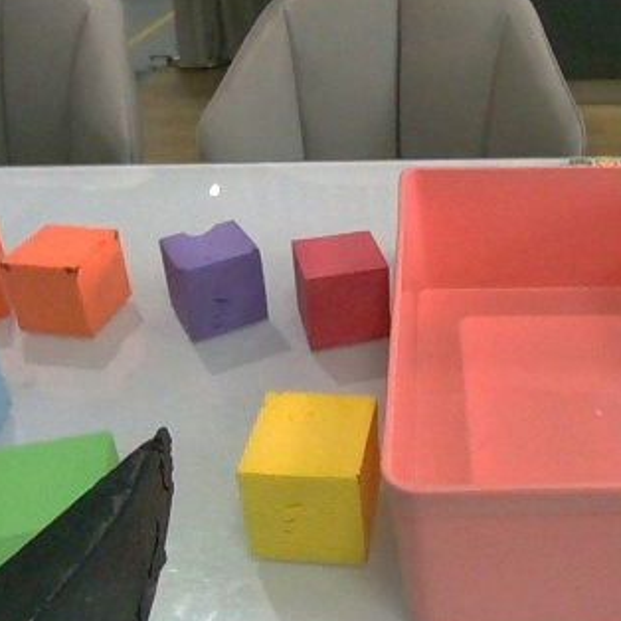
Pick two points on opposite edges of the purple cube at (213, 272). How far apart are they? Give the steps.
Actual size ≈ 7.5 cm
Edges: (204, 233), (228, 331)
Size in pixels = √((228 - 204)² + (331 - 233)²) = 101 px
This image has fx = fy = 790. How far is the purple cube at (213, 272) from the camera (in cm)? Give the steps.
Distance from the camera = focal length × actual size / size in pixels = 790 × 7.5 / 101 = 58.7 cm
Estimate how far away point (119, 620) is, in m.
0.084
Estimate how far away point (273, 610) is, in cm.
38.3
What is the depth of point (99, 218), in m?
0.765
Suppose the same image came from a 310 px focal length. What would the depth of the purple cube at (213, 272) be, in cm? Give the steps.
Distance from the camera = focal length × actual size / size in pixels = 310 × 7.5 / 101 = 23.0 cm
